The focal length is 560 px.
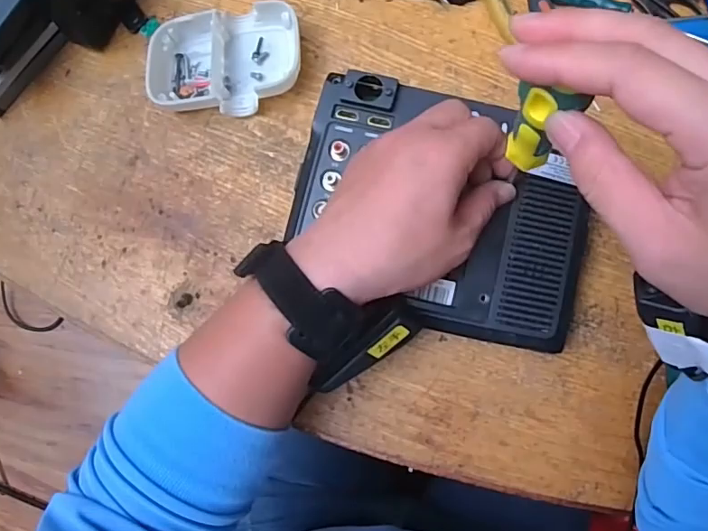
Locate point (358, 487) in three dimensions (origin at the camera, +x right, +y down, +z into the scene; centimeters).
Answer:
(-0.1, 23.3, 54.9)

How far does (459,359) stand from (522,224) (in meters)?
0.100

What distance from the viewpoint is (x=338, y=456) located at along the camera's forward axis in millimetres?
539

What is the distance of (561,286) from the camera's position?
32.9cm

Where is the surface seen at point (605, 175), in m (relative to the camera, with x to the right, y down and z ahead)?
(0.087, -0.030, 0.178)

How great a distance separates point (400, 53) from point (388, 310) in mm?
208

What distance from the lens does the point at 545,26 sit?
7.06 inches

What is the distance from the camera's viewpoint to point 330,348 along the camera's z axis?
0.270m

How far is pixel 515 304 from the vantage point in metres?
0.332

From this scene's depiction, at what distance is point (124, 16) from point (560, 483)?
20.08 inches

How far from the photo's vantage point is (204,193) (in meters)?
0.397

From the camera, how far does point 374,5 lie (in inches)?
15.83

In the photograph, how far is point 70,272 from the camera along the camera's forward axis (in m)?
0.403

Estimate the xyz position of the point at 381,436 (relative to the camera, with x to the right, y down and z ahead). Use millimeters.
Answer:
(16, 117, 365)

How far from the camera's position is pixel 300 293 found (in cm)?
26.4

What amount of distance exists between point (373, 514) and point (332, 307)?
0.383m
